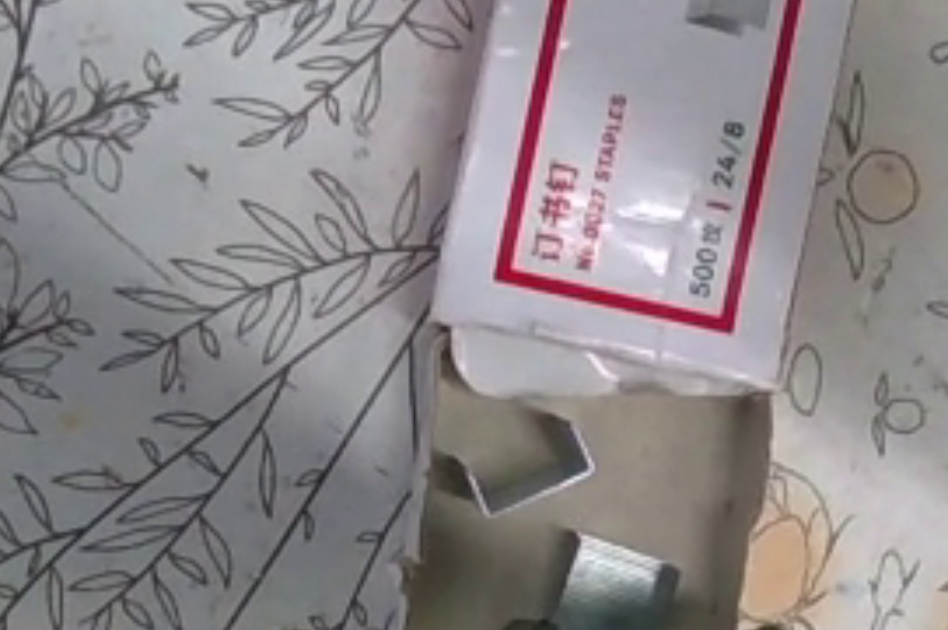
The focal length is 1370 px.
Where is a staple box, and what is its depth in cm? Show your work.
Position in the image: (662, 43)
Endpoints: (487, 29), (829, 104)
Apparent size = sqrt((829 - 487)^2 + (104 - 29)^2) = 350 px
Physical size: about 3.8 cm
Depth = focal length * physical size / apparent size = 1370 * 3.8 / 350 = 14.9 cm
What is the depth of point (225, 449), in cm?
14.9
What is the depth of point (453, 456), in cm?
15.5
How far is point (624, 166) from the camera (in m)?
0.145
